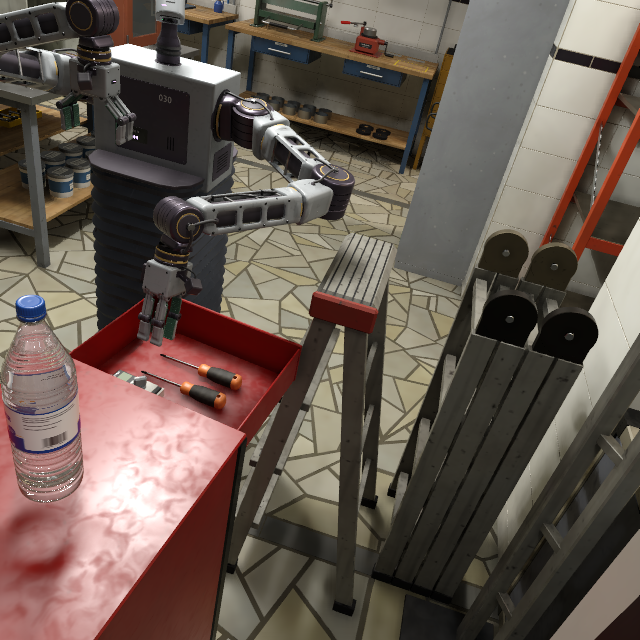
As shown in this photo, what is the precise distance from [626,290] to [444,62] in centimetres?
382.9

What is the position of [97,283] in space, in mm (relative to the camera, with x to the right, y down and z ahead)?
(-676, -111, 1735)

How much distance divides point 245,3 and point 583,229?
4.305 meters

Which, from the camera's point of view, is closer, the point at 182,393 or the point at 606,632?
the point at 606,632

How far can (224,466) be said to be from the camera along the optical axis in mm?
924

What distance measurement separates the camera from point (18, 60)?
4.492 ft

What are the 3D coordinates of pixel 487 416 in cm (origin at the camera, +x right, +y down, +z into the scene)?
(41.0, 23.6, 139.5)

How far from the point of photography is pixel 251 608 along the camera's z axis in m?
1.679

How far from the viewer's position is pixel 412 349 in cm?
291.8

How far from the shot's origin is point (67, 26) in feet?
3.549

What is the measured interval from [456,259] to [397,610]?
222.4cm

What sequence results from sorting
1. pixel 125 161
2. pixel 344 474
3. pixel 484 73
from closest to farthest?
pixel 344 474
pixel 125 161
pixel 484 73

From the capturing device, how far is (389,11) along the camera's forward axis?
5.099 m

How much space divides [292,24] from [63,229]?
2.928 meters

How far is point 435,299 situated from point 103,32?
2577mm

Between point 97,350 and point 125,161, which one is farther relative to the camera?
point 125,161

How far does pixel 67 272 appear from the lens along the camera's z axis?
2917 millimetres

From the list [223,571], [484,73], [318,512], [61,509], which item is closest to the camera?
[61,509]

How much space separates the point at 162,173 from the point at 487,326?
0.933 metres

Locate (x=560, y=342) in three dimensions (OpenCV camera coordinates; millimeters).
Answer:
(525, 49, 1245)

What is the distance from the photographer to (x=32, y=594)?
2.304 ft

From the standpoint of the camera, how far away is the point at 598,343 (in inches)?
65.14

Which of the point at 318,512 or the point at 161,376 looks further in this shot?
the point at 318,512
